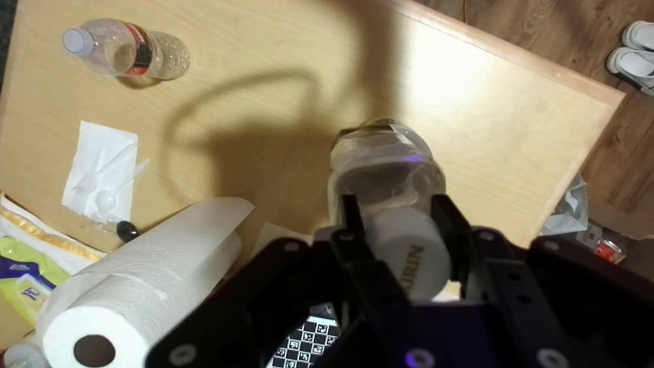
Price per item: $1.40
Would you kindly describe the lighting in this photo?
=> Bright glare with strong shadows
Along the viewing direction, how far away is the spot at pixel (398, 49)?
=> 546 mm
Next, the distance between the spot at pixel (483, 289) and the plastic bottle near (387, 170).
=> 77 mm
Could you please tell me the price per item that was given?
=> $1.40
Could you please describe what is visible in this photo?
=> A black gripper is over a light wooden table, with a clear bottle with a white cap marked KIRIN between its fingers. Another clear bottle with a red and black label lies on the table, along with a roll of paper towels, a piece of white paper and a colourful package. A pair of white shoes can be seen on the wooden floor at the upper right.
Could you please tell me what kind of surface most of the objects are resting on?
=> A light wooden table
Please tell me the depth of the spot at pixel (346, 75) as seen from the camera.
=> 561 mm
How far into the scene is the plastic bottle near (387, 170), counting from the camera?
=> 174 mm
